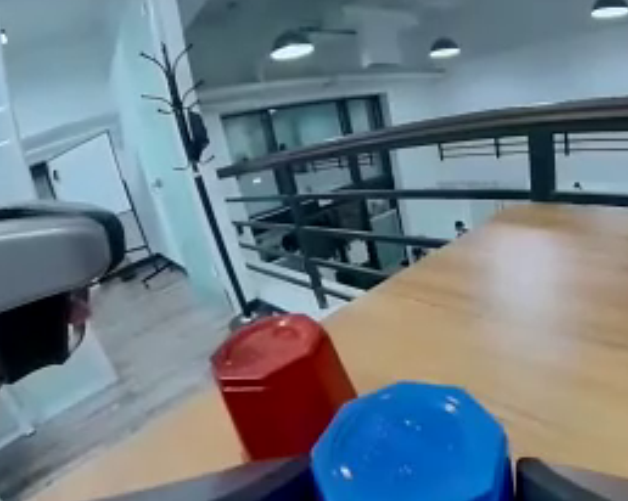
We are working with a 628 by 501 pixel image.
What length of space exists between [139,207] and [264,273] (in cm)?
244.2

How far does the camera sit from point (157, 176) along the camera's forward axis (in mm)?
3010

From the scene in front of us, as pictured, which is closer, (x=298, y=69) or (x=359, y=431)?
(x=359, y=431)

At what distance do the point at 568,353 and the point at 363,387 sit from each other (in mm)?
197

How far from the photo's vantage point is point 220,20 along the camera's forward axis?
4.78 metres

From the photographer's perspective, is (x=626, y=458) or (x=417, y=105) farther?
(x=417, y=105)

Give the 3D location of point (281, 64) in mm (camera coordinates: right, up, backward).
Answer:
(-556, 2676, -5231)

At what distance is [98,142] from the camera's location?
402.9 cm

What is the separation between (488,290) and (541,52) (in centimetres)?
616.9

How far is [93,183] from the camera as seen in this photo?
4.11 m

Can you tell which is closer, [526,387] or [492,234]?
[526,387]

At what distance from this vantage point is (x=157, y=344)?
8.436 ft

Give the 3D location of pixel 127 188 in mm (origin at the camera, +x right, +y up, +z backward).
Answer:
(-2141, 716, -4244)

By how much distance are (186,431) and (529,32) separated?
652.7cm

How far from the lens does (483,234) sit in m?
0.62

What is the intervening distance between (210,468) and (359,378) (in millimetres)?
158

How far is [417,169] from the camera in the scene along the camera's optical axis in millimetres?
7083

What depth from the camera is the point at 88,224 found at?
0.471 ft

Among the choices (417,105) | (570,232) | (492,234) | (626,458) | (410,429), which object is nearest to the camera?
(410,429)

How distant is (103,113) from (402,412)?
203.67 inches

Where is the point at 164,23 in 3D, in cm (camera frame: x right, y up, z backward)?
(-95.8, 136.3, -211.4)

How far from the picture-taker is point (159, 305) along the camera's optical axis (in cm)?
337.2

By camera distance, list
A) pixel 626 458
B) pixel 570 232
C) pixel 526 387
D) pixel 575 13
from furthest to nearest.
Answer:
1. pixel 575 13
2. pixel 570 232
3. pixel 526 387
4. pixel 626 458
